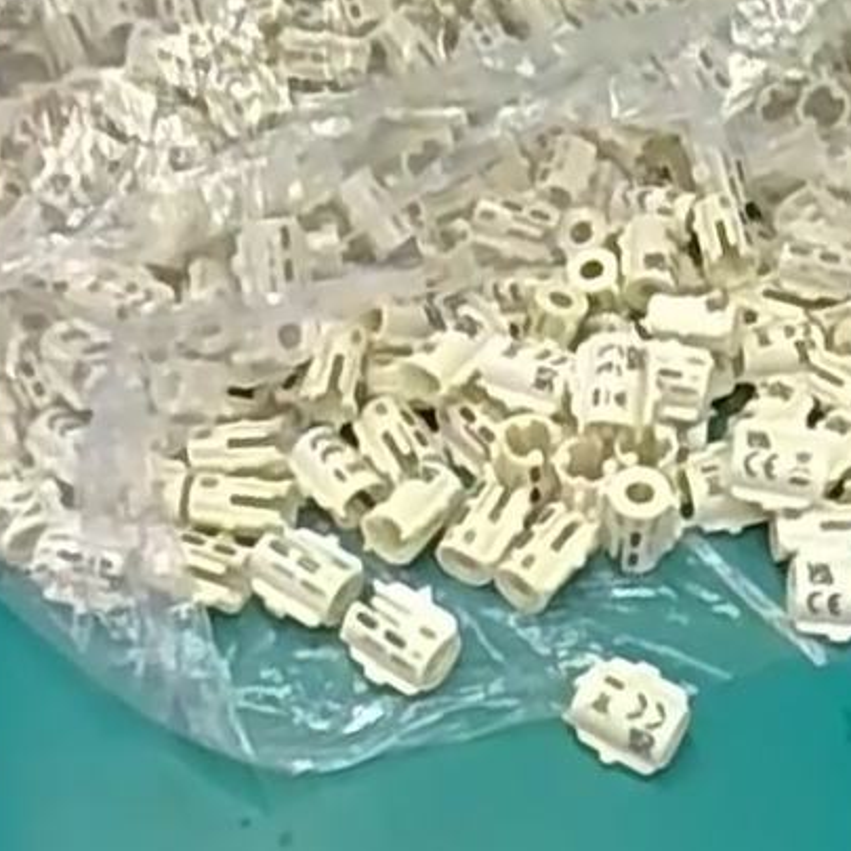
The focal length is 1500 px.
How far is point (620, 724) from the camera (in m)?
0.297
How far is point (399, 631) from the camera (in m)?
0.309
